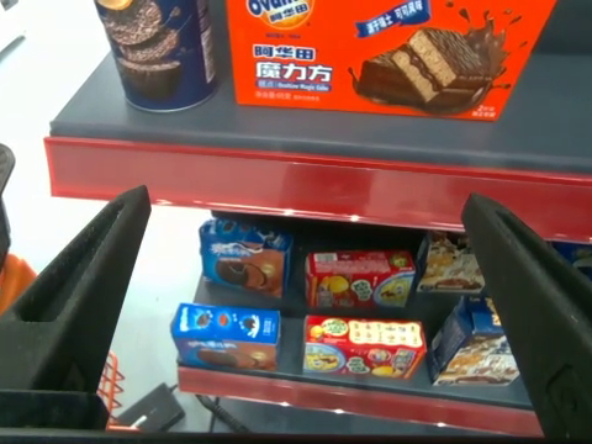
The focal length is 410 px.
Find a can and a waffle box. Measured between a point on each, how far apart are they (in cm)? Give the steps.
Can: at (157, 28), depth ≈ 22.9 cm
Waffle box: at (410, 57), depth ≈ 23.1 cm
Offset across the image ≈ 14.5 cm
Depth offset = 23.1 - 22.9 = 0.2 cm
Distance = sqrt(offset across the image^2 + depth offset^2) = sqrt(14.5^2 + 0.2^2) = 14.5 cm
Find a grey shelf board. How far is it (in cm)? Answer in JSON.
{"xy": [579, 125], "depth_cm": 25.4}
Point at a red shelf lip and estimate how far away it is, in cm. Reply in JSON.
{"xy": [579, 209], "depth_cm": 23.2}
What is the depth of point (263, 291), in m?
0.642
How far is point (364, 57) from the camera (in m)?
0.234
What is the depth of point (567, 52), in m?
0.316
